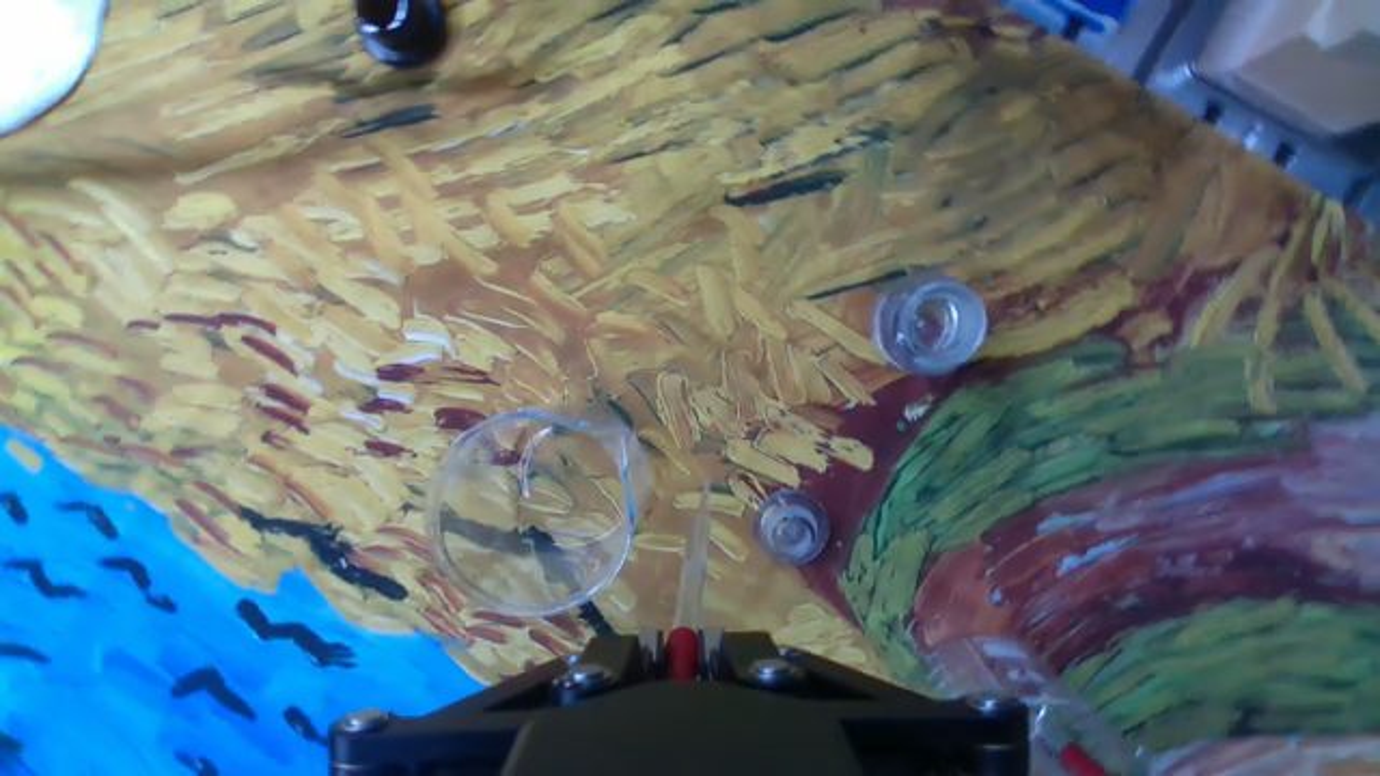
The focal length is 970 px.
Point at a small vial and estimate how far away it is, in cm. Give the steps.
Pixel: (796, 529)
Edge pixels: (766, 499), (819, 552)
Span in the image = √((819 - 766)² + (552 - 499)²) = 75 px
Actual span ≈ 3.8 cm
Distance from the camera = focal length × actual span / span in the image = 970 × 3.8 / 75 = 49.1 cm
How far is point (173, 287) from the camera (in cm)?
50.4
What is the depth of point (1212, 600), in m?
0.488
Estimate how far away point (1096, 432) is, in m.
0.487
